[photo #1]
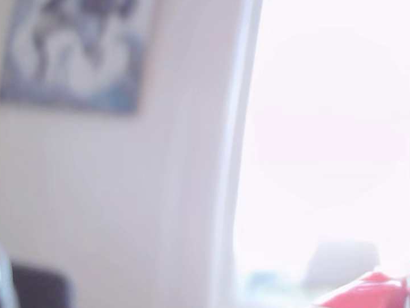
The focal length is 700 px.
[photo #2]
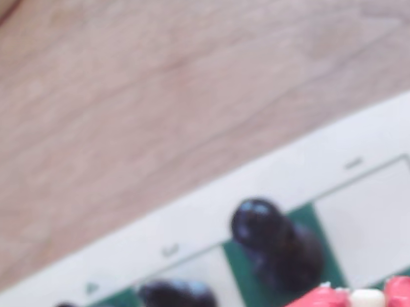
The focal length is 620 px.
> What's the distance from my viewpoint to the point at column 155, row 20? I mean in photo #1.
135 centimeters
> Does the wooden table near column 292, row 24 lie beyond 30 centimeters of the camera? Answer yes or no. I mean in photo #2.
no
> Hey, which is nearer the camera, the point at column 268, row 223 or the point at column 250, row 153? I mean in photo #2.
the point at column 268, row 223
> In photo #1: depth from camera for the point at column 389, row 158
132 centimeters
